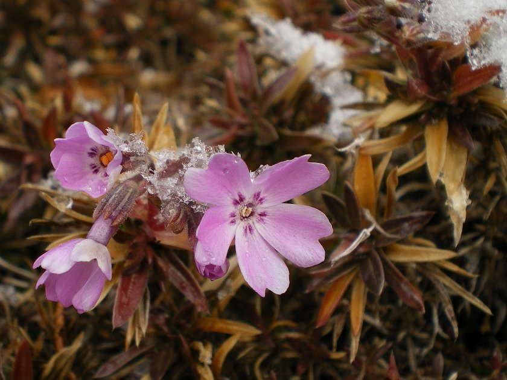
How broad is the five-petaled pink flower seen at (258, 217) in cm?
Approx. 1.8 cm
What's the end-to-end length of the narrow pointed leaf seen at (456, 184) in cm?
Approx. 1.4 cm
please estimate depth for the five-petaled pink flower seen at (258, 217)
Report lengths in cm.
Approx. 8.4 cm
